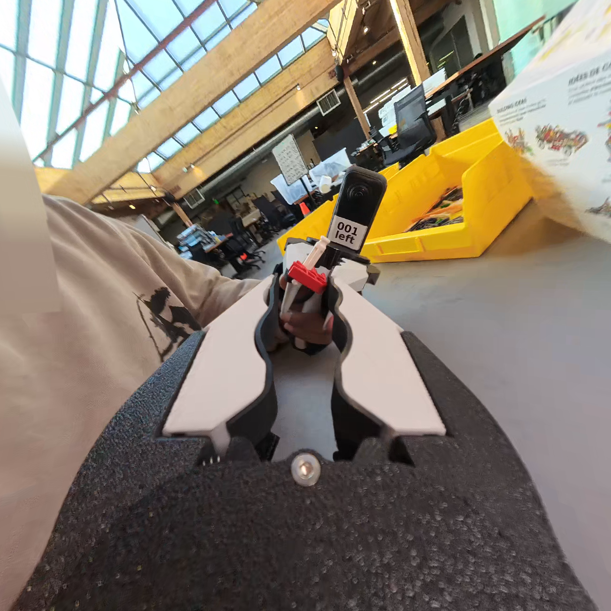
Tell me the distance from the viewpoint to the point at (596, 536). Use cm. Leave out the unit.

10.8

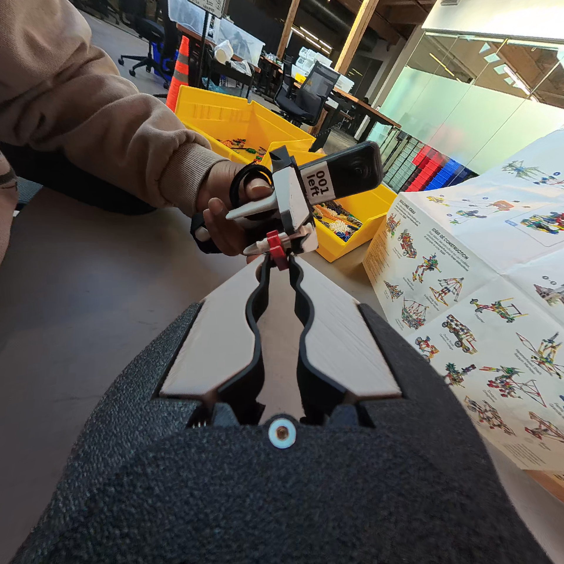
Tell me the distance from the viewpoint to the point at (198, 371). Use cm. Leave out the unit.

6.9

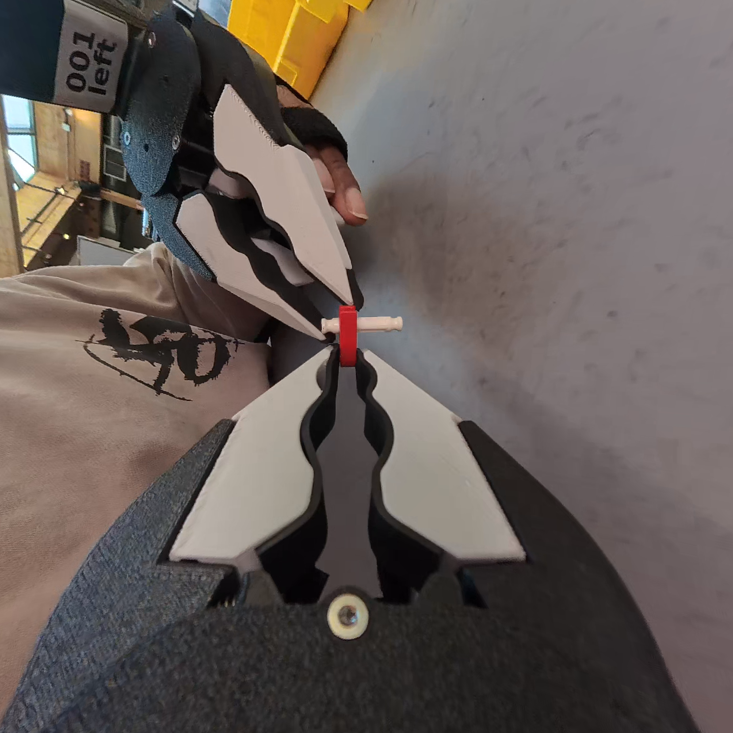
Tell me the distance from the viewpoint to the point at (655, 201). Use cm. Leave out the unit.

10.0

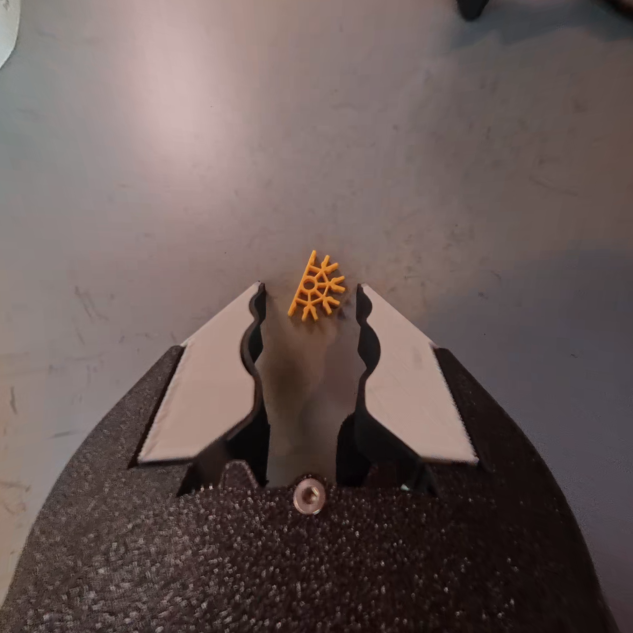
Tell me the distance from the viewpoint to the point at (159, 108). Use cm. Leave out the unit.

17.3

